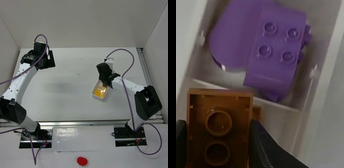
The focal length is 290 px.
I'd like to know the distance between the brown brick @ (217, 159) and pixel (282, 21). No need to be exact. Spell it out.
eleven centimetres
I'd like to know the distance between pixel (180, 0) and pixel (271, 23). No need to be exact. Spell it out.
ten centimetres
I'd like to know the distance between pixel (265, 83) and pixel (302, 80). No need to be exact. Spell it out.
four centimetres
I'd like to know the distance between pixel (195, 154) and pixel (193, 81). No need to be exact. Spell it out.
ten centimetres
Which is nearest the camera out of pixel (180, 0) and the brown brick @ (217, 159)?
the brown brick @ (217, 159)
